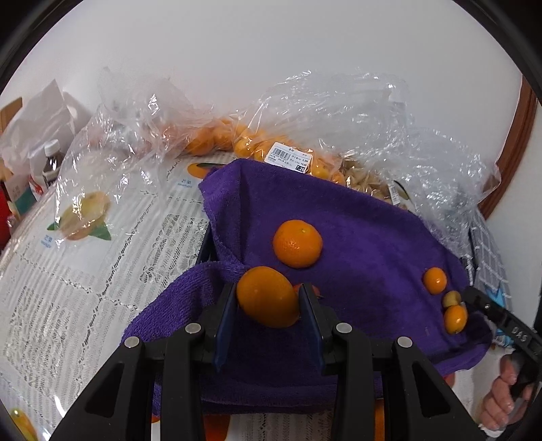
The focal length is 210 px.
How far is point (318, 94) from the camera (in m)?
0.26
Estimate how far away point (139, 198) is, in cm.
18.6
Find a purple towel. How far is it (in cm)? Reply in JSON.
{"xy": [379, 250], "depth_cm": 21.9}
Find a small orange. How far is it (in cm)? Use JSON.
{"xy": [298, 244], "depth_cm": 15.7}
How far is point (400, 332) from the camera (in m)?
0.15
